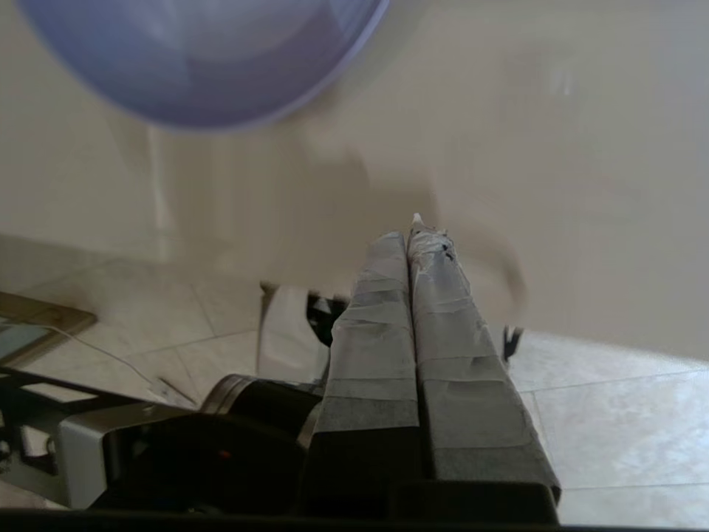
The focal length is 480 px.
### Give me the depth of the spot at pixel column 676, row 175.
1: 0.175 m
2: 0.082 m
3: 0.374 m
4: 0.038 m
1

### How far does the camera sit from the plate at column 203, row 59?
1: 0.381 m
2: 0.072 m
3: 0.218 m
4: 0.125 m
3

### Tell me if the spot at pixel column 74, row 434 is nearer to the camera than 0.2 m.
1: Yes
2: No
2

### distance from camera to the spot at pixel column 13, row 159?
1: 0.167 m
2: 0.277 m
2

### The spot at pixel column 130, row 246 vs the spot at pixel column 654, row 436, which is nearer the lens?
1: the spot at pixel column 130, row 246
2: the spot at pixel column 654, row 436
1

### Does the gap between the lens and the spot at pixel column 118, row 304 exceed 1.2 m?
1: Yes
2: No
1

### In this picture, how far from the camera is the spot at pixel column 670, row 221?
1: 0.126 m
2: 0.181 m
2

